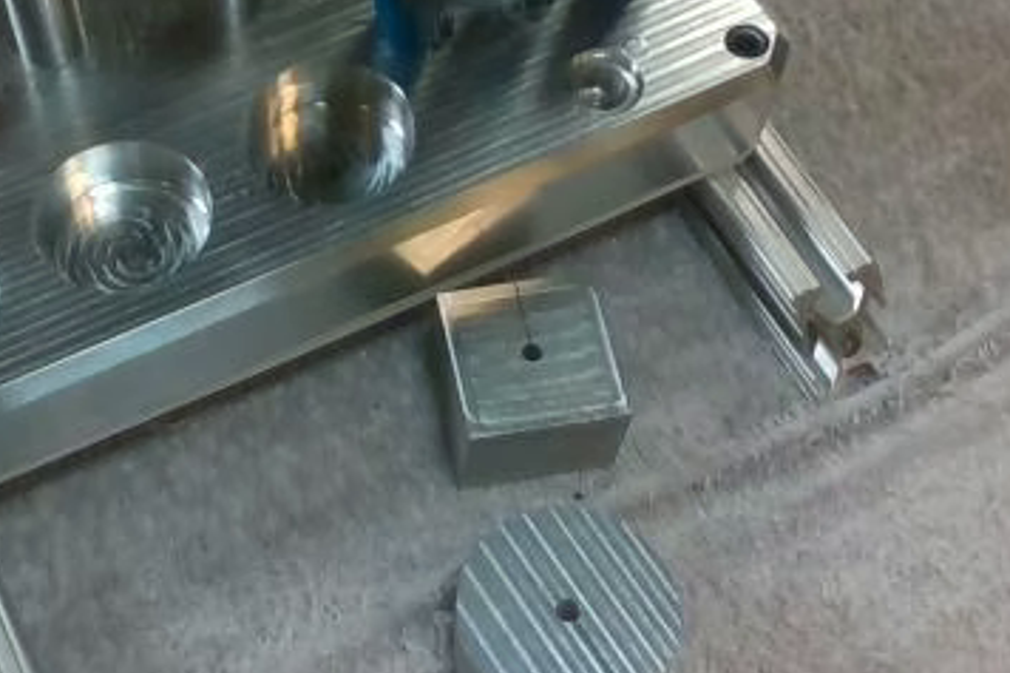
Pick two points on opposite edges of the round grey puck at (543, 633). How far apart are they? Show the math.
Physical size: about 5.0 cm
Edge pixels: (452, 633), (682, 633)
Size in pixels = 682 - 452 = 230 px
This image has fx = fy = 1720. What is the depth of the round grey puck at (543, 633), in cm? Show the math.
Distance from the camera = focal length * physical size / size in pixels = 1720 * 5.0 / 230 = 37.4 cm
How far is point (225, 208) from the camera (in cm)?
39.6
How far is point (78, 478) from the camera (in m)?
0.424
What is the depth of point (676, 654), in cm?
37.1
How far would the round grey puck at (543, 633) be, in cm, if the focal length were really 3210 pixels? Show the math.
Distance from the camera = focal length * physical size / size in pixels = 3210 * 5.0 / 230 = 69.8 cm
